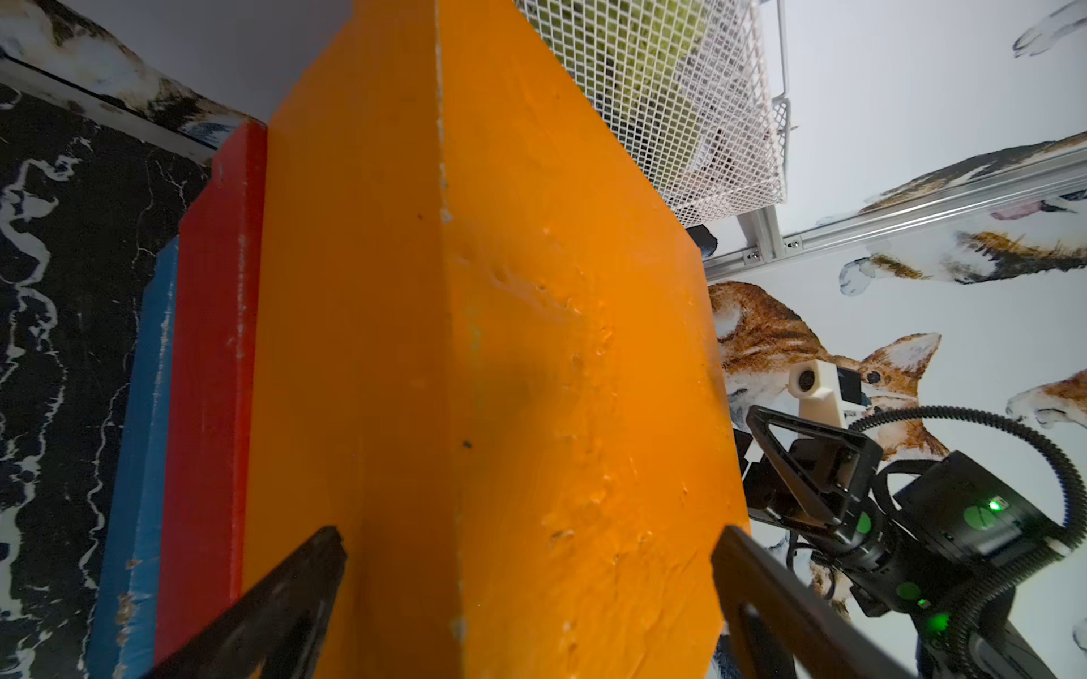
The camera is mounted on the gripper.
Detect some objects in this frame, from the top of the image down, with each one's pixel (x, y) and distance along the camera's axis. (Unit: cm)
white wire basket: [681, 85], 19.3 cm
red block: [200, 571], 15.6 cm

